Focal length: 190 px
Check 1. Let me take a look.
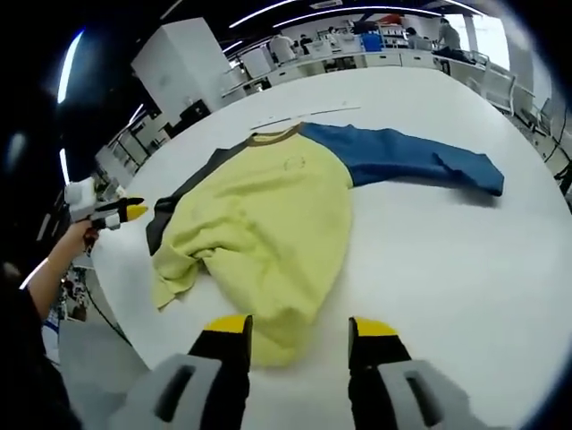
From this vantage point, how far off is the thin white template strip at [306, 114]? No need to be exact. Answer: Looks like 39 cm.
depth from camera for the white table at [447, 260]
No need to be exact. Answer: The white table at [447, 260] sits about 13 cm away.
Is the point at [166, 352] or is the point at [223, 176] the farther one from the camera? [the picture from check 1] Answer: The farther one is the point at [223, 176].
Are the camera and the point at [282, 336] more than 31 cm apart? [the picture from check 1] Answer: no
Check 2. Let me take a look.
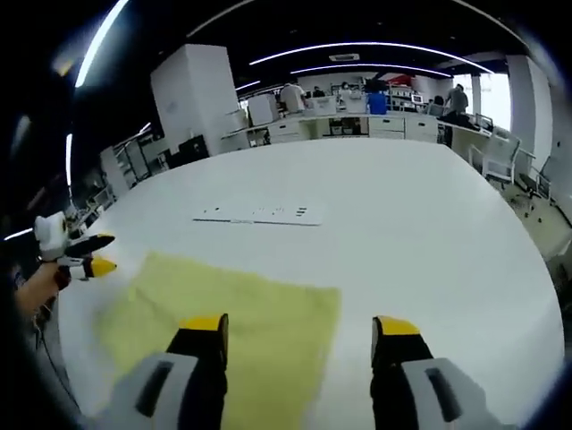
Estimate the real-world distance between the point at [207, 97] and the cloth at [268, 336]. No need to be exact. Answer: They're about 305 cm apart.
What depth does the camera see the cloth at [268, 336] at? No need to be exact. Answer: The cloth at [268, 336] sits about 16 cm away.
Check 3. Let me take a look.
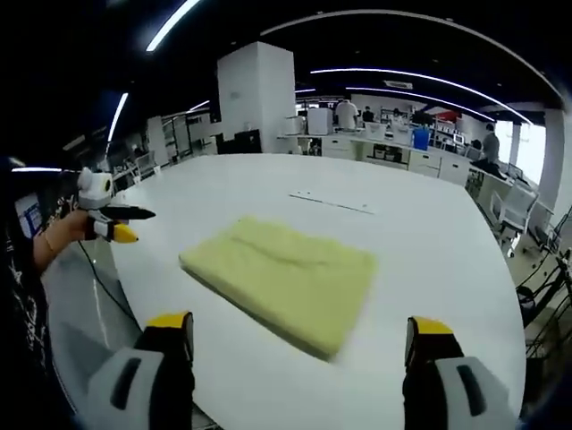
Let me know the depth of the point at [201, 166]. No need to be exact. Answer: It's roughly 127 cm from the lens.
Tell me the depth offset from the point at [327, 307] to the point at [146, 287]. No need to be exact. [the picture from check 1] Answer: 10 cm farther.
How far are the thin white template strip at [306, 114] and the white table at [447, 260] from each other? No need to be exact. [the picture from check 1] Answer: Roughly 42 cm.
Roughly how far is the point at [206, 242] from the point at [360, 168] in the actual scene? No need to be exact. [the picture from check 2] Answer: About 39 cm, straight-line.
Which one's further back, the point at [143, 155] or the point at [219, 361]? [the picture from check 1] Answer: the point at [143, 155]
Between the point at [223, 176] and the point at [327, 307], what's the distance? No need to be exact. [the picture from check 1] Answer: ~30 cm
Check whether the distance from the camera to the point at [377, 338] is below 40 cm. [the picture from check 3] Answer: yes
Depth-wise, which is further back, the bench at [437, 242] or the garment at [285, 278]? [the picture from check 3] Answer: The bench is farther.
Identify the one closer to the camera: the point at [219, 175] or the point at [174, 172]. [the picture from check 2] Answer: The point at [219, 175], I think.
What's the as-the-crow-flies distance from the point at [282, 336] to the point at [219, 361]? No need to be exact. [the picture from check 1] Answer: Close to 9 cm.
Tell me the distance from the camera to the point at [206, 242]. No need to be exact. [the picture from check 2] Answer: Maybe 31 cm.
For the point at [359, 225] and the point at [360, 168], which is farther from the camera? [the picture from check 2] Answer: The point at [360, 168] is more distant.
